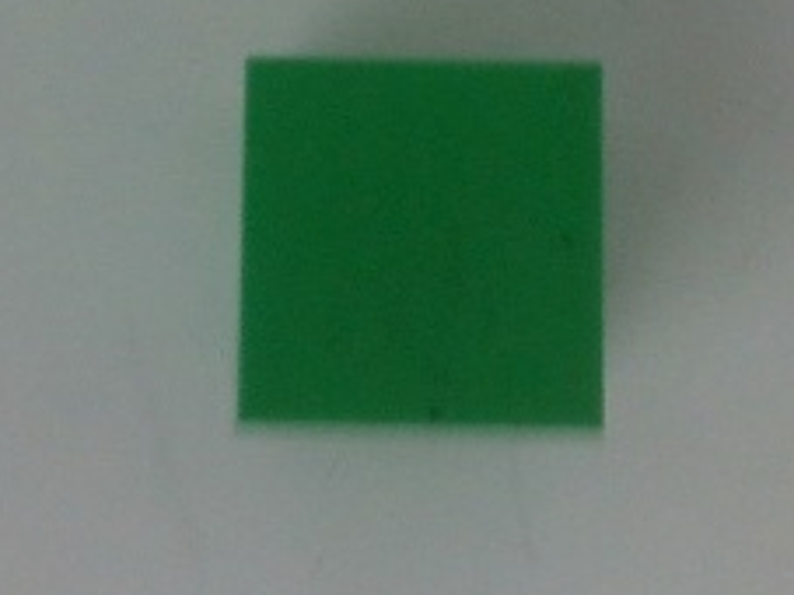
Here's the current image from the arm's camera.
true width of the green cube at pixel [421, 243] = 4.9 cm
